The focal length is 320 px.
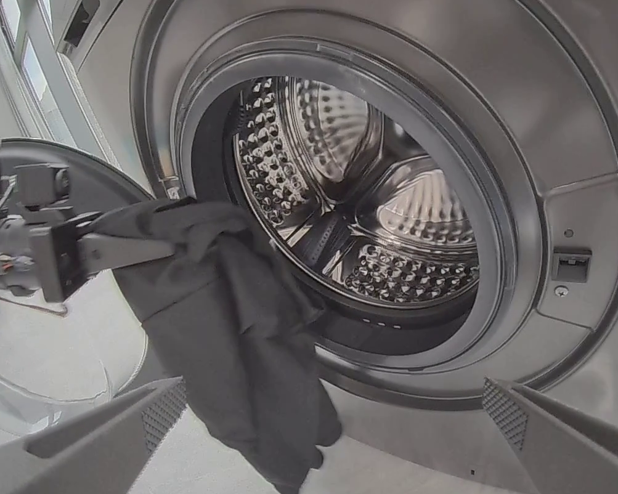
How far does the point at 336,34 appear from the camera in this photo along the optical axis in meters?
0.149

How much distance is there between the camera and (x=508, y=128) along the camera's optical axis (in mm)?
132

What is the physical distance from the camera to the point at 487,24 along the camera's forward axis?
4.13 inches

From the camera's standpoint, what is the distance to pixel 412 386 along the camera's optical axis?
322 mm

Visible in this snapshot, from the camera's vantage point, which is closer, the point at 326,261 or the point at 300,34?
the point at 300,34

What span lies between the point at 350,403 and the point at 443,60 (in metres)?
0.436

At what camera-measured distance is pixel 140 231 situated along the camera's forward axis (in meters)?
0.206

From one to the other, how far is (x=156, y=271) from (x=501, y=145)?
0.232 metres

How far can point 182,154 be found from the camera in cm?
29.6

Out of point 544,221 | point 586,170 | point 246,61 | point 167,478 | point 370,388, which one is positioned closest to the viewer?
point 586,170

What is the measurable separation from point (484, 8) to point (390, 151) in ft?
1.281

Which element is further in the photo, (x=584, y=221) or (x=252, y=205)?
(x=252, y=205)

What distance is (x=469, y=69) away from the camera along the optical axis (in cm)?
12.5

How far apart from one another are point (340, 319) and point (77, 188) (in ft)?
1.125

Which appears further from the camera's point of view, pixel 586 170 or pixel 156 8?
pixel 156 8

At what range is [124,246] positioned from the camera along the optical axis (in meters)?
0.202

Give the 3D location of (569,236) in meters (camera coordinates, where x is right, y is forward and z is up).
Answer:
(0.139, 0.142, 0.003)

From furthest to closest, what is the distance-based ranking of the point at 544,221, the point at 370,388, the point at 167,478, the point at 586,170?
the point at 167,478 > the point at 370,388 > the point at 544,221 > the point at 586,170

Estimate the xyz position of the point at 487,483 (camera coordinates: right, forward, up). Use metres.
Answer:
(0.269, 0.393, -0.375)

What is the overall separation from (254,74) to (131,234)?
13.6cm

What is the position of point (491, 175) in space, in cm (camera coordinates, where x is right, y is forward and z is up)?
(9.4, 14.8, 3.6)

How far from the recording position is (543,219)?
0.147 meters

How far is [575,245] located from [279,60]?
0.201 meters
